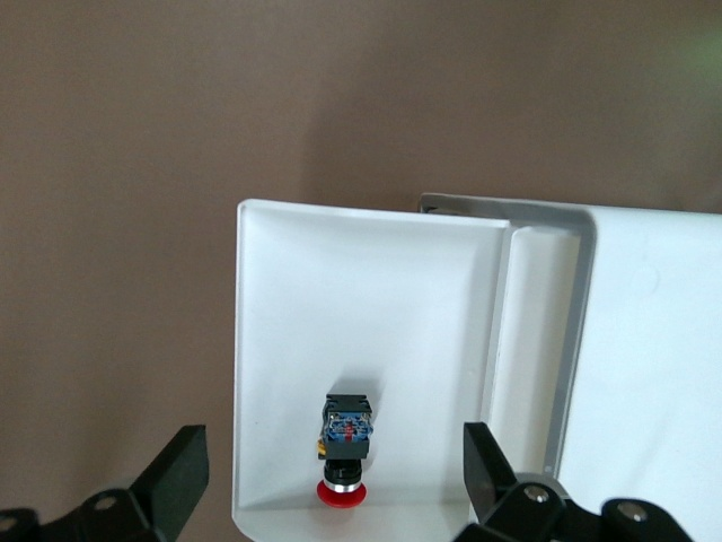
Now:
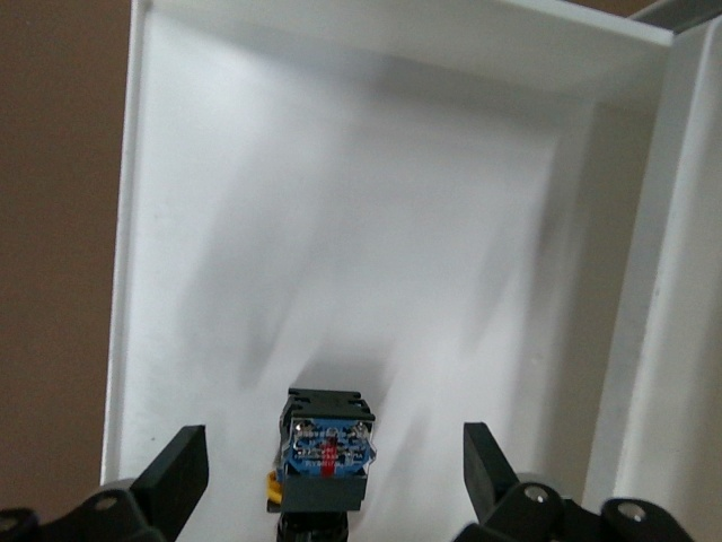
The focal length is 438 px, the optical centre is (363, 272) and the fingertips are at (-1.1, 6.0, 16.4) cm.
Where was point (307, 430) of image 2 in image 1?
[337, 418]
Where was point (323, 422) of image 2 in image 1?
[344, 414]
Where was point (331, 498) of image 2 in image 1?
[351, 452]
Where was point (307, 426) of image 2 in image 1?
[336, 416]
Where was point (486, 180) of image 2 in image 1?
[433, 277]
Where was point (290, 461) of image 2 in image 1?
[328, 434]
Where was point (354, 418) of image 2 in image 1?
[361, 411]
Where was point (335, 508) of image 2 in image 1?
[354, 457]
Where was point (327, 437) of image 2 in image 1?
[347, 421]
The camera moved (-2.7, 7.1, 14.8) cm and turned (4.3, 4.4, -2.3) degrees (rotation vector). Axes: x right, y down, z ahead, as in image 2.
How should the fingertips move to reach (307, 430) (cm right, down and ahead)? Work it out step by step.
Same point in image 1: (337, 418)
Lens distortion: small
Corrected for the turn = (337, 418) rotated by (-4.3, -4.4, 2.3) degrees = (295, 455)
Parallax in y = 455 - 430 = 25 px
Pixels from centre = 455 - 272 = 183 px
Depth = (focal length * move down - pixels from centre * move ahead) / parallax = (438 * 7.1 - 183 * 14.8) / 25 = (3109.8 - 2708.4) / 25 = 401.4 / 25 = 16.1 cm
Right of the camera = (x - centre x) * depth / focal length = (307 - 363) * 16.1 / 438 = -2.1 cm
Down from the camera = (y - centre y) * depth / focal length = (430 - 272) * 16.1 / 438 = 5.8 cm
Offset = (right, down, depth) - fingertips = (-2.1, 5.8, 16.1) - (-1.1, 6.0, 16.4) = (-1.0, -0.2, -0.3) cm
Would closing now pinch that exact spot? yes
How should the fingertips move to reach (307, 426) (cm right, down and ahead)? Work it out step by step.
Same point in image 1: (336, 416)
Lens distortion: small
Corrected for the turn = (336, 416) rotated by (-4.3, -4.4, 2.3) degrees = (294, 453)
Parallax in y = 453 - 426 = 27 px
Pixels from centre = 453 - 272 = 181 px
Depth = (focal length * move down - pixels from centre * move ahead) / parallax = (438 * 7.1 - 181 * 14.8) / 27 = (3109.8 - 2678.8) / 27 = 431 / 27 = 16.0 cm
Right of the camera = (x - centre x) * depth / focal length = (307 - 363) * 16.0 / 438 = -2.0 cm
Down from the camera = (y - centre y) * depth / focal length = (426 - 272) * 16.0 / 438 = 5.6 cm
Offset = (right, down, depth) - fingertips = (-2.0, 5.6, 16.0) - (-1.1, 6.0, 16.4) = (-0.9, -0.4, -0.4) cm
Would closing now pinch that exact spot? yes
